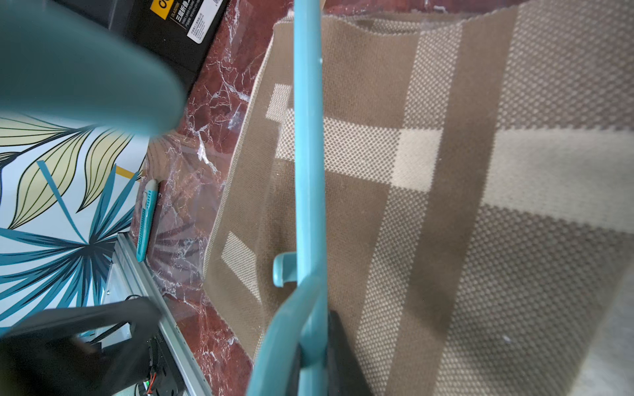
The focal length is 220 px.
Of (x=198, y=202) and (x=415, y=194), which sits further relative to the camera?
(x=198, y=202)

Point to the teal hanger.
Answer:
[309, 172]

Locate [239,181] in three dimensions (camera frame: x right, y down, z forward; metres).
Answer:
(-0.076, -0.013, 0.235)

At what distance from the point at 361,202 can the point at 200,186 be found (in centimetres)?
28.4

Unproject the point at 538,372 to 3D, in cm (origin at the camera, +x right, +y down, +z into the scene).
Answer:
(9.5, 6.9, 9.3)

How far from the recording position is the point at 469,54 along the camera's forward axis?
0.370 feet

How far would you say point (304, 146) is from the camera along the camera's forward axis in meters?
0.079

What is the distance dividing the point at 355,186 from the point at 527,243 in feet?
0.279

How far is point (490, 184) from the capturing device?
0.104 metres

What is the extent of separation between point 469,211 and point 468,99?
5.2 cm

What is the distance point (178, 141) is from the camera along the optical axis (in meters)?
0.399

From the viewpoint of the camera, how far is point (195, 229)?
0.343 m

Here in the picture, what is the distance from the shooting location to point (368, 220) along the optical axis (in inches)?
5.52

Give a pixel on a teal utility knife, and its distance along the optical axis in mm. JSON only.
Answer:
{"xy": [147, 220], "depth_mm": 433}

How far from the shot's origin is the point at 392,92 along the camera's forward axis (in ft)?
0.440

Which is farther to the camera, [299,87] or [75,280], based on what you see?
[75,280]

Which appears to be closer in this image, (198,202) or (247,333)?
(247,333)

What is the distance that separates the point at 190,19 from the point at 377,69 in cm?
31.2

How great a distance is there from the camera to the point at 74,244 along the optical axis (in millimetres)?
506
